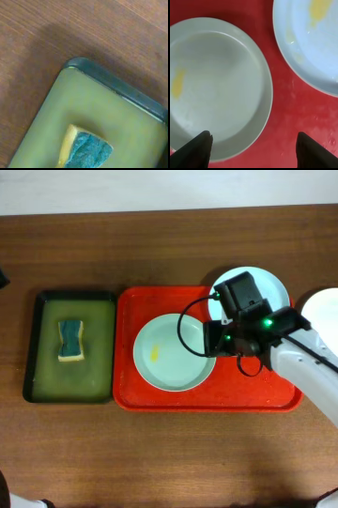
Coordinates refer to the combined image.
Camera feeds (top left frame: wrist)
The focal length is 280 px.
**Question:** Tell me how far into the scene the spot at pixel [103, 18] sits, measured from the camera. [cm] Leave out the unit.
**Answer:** 38.0

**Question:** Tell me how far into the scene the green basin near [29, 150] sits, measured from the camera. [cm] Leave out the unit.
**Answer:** 33.3

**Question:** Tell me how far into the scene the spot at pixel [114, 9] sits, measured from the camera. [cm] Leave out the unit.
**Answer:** 38.7

